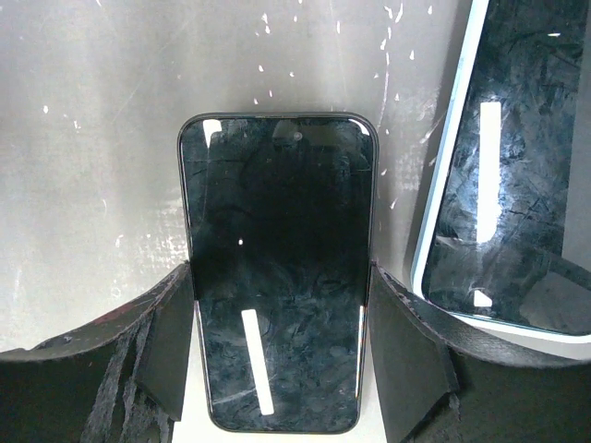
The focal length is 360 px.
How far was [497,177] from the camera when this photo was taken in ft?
0.420

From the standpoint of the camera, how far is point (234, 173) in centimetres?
12.8

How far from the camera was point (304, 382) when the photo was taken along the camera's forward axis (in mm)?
158

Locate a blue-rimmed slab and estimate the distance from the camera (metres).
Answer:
[508,185], 0.128 metres

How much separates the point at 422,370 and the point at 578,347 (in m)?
0.110

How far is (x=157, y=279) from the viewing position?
0.174 metres

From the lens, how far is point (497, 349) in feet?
0.230

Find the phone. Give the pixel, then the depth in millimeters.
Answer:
[277,231], 134 millimeters

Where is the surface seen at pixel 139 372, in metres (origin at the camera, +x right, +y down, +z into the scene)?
(-0.035, 0.033, 0.081)

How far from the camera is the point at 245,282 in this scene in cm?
14.2

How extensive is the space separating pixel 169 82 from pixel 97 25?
3.8cm

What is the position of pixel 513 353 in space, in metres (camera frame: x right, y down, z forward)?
(0.040, 0.024, 0.066)

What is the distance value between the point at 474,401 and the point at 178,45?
0.155 m

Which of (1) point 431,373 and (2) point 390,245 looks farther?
(2) point 390,245

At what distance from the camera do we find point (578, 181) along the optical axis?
123mm

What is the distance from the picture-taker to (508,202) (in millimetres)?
129

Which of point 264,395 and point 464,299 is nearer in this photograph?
point 464,299

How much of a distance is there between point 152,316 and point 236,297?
0.052m

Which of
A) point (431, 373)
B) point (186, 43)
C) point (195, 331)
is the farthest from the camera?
point (186, 43)
